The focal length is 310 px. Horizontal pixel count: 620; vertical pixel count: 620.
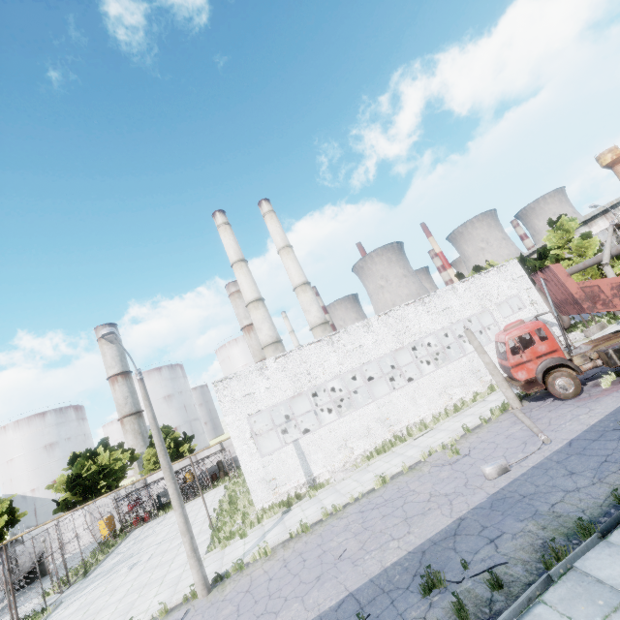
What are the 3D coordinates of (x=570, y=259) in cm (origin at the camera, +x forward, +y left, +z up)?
(2797, -2347, 459)

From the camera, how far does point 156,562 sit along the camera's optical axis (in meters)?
17.4

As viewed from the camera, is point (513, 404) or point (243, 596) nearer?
point (243, 596)

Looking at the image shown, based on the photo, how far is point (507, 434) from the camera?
44.4 ft

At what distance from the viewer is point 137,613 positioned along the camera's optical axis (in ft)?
40.7

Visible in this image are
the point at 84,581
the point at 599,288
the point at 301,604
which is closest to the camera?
the point at 301,604

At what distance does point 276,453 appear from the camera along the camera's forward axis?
18.4 metres

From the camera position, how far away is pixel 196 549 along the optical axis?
1181 cm

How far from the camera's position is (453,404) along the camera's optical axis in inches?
824

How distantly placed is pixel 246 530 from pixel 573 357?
58.4 ft

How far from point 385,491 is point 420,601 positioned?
21.3 feet

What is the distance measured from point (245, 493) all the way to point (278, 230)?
111 ft

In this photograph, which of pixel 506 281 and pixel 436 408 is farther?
pixel 506 281

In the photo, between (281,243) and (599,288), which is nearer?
(599,288)

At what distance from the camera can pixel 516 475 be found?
1019cm

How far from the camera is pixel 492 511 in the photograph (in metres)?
8.96

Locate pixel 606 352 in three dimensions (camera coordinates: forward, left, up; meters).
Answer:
(13.56, -12.99, -1.84)

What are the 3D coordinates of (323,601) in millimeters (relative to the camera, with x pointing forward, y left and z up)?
(8414, -355, -7901)

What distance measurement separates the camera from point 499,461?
10.7 meters

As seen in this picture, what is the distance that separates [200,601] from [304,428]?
14628 mm

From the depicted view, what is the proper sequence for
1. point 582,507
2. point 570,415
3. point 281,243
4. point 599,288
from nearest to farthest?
point 582,507, point 570,415, point 599,288, point 281,243

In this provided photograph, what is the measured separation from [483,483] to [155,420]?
12.7 metres

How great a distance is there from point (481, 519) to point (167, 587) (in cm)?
1365
